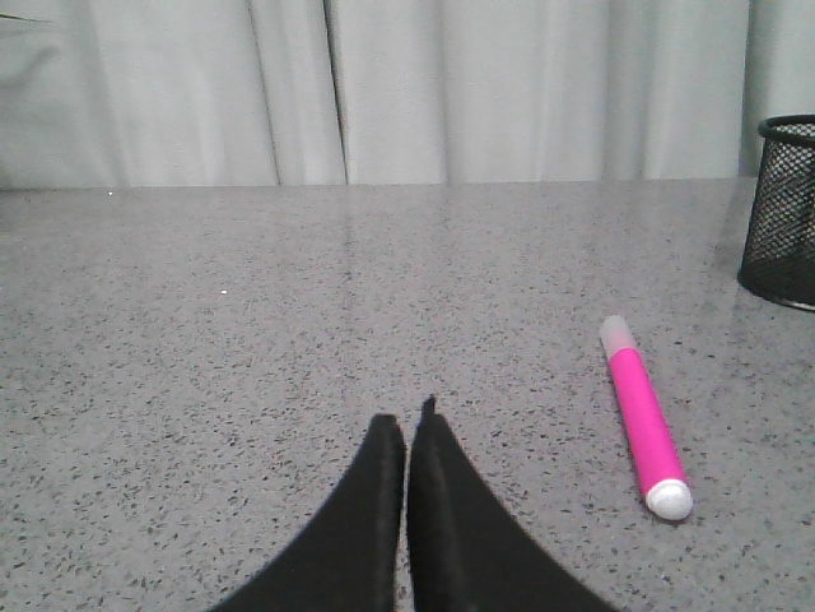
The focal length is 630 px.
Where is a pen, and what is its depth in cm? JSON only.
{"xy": [664, 481], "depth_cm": 21.7}
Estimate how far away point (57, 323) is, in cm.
37.7
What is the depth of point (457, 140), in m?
0.666
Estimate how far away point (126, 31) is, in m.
0.609
